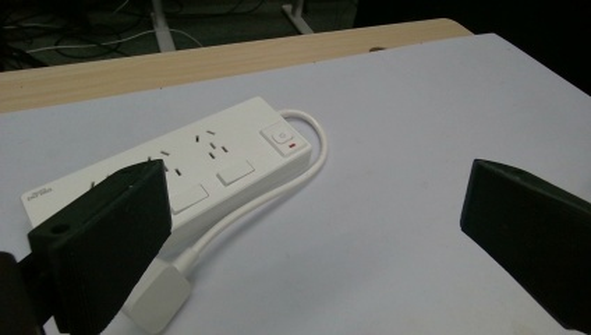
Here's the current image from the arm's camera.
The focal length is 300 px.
Would the point at (371, 147) be more than 10 centimetres from the camera in this shot?
Yep
Distance of the point at (35, 124) from the lens? Round it. Don't use digits.
Twenty-eight centimetres
At what distance from the camera does the point at (148, 127) appear? Round it. Don't use digits.
Thirty centimetres
Checking: how far is the point at (481, 113) from the point at (35, 124)? Round it. Don't use digits.
Fifty centimetres
